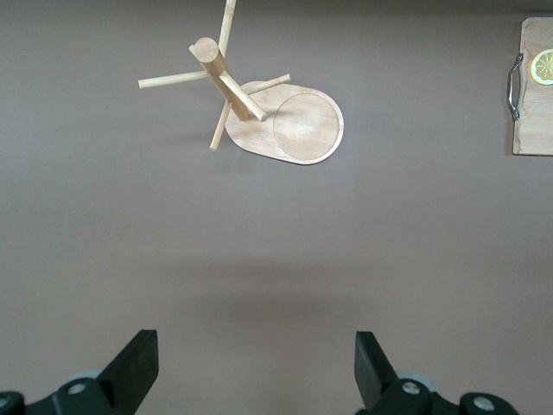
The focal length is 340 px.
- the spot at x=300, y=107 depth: 23.6 inches
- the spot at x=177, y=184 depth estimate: 24.5 inches
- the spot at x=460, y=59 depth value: 23.6 inches
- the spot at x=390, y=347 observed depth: 25.2 inches
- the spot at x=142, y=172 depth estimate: 24.4 inches
